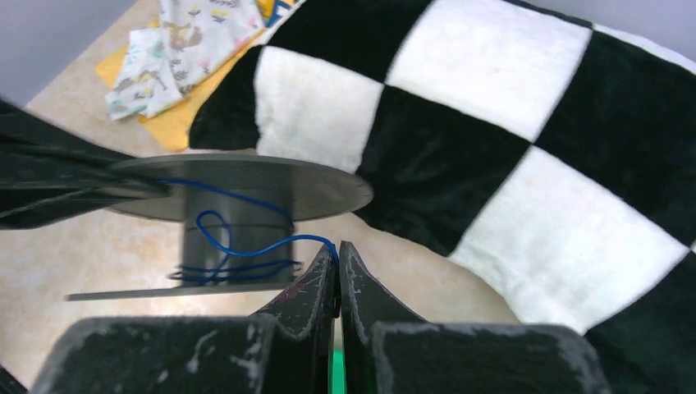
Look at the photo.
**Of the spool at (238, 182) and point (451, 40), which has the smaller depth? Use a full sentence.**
Between point (451, 40) and the spool at (238, 182), the nearer to the camera turns out to be the spool at (238, 182).

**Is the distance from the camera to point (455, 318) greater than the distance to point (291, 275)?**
yep

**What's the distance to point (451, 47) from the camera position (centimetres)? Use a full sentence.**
Along the camera's viewing axis, point (451, 47) is 33.5 cm out.

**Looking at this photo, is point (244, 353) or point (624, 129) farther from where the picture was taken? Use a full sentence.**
When point (244, 353) and point (624, 129) are compared by camera distance, the farther is point (624, 129).

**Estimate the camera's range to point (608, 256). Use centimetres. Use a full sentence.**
The image puts point (608, 256) at a depth of 29.9 cm.

